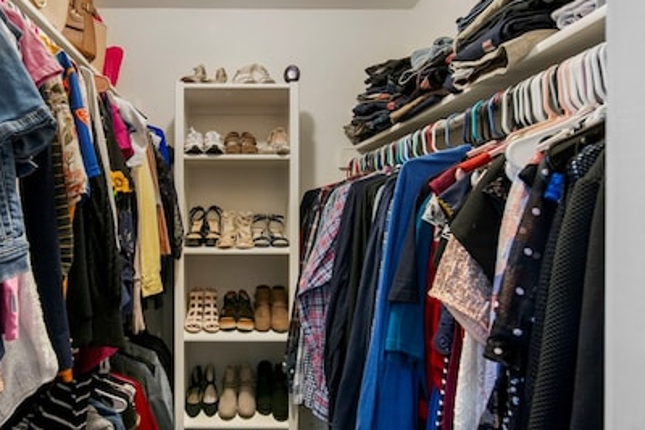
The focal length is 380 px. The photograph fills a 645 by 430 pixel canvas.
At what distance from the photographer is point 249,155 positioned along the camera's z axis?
1409 mm

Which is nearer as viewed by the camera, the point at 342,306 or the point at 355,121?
the point at 342,306

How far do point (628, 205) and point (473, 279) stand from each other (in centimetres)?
34

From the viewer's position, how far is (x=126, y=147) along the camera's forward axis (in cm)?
92

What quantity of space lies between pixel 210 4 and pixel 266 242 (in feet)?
3.48

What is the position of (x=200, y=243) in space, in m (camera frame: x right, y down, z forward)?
(-0.48, 0.11, 1.41)

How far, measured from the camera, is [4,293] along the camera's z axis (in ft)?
1.34

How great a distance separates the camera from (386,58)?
5.91ft

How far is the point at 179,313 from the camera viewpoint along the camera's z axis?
1340mm

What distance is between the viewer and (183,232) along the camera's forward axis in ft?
4.43

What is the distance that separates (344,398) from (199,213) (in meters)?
0.94

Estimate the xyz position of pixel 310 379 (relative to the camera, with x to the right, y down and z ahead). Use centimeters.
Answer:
(-5, 52, 121)

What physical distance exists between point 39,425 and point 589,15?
3.99 ft

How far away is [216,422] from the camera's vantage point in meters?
1.37

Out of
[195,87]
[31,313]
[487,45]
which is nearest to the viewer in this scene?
[31,313]

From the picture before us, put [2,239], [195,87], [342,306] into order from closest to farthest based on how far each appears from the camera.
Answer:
[2,239], [342,306], [195,87]

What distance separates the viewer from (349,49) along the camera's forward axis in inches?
70.0

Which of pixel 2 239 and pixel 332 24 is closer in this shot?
pixel 2 239

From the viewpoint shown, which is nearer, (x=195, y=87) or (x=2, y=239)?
(x=2, y=239)

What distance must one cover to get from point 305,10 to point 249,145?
70cm

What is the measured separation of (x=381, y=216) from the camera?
0.94 meters

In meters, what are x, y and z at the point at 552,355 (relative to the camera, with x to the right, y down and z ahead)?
(0.25, 0.16, 0.50)

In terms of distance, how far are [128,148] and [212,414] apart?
1.05 metres
